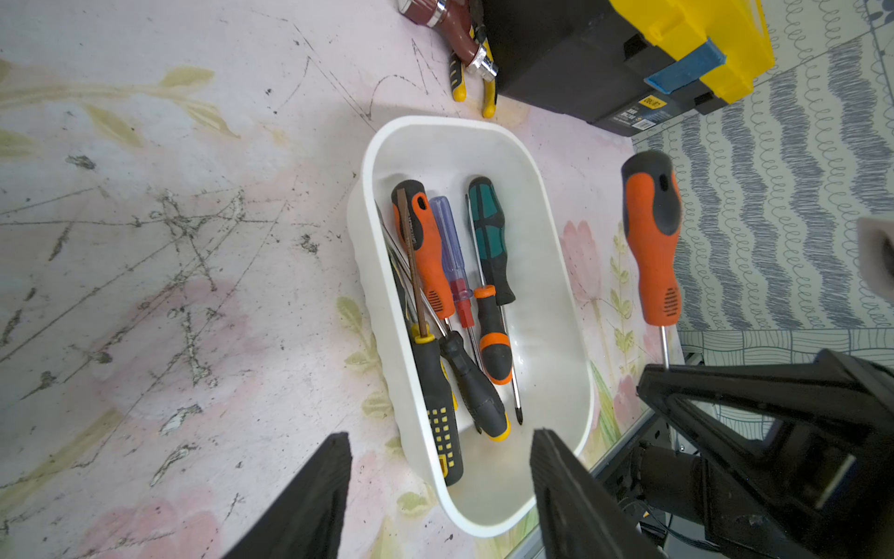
(1) Tell me how the hand must move, in its own frame, to be at the yellow lid at column 675, row 24. (Unit: m)
Solution: 0.205 right, 0.145 up, 0.271 forward
(2) Tell me how the hand must move, in its own frame, to be at the white storage box at column 433, row 150. (Unit: m)
Solution: 0.006 left, 0.057 up, 0.194 forward
(3) Does the thick handle at column 479, row 394 lie closer than 0.3m to the tips of the claw?
Solution: Yes.
